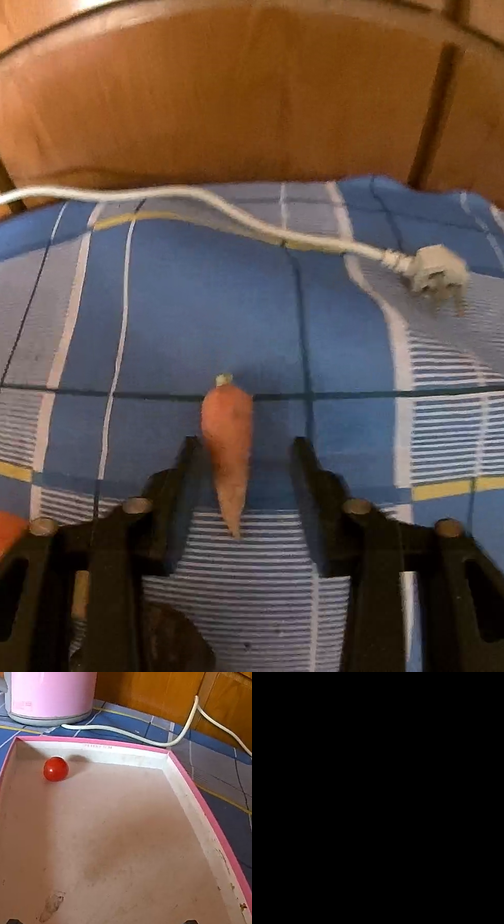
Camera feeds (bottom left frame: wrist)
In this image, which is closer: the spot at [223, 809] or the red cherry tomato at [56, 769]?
red cherry tomato at [56, 769]
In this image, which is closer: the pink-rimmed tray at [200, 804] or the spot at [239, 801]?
pink-rimmed tray at [200, 804]
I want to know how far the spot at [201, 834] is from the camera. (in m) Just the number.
0.232
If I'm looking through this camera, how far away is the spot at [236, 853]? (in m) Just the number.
0.251
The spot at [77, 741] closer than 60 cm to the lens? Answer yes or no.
yes
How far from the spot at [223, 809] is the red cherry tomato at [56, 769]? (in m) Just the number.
0.210
